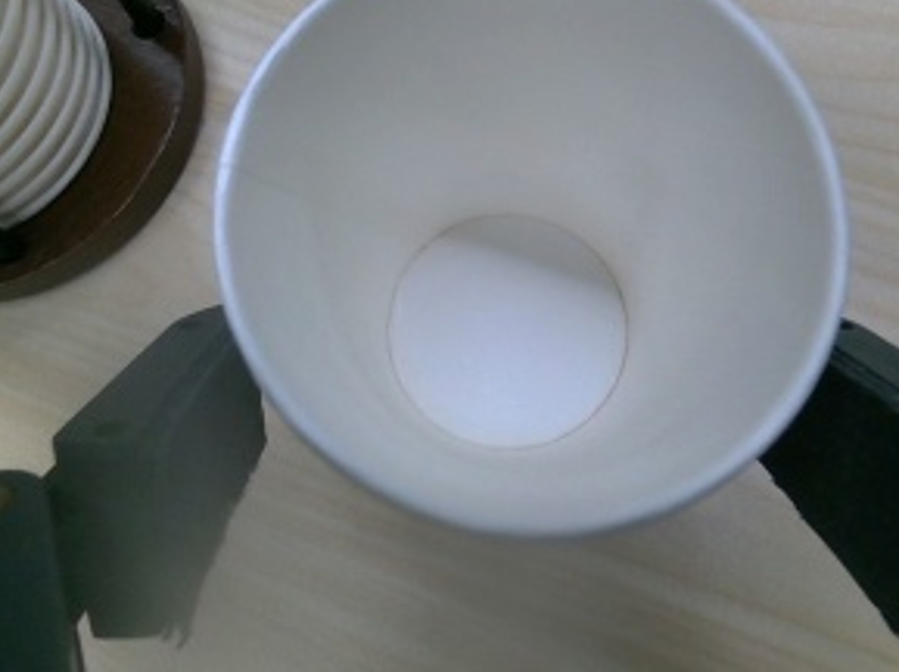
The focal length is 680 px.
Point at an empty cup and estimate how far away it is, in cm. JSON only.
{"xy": [514, 222], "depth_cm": 15.5}
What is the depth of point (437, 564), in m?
0.143
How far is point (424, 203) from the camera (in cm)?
12.8
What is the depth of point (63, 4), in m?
0.148
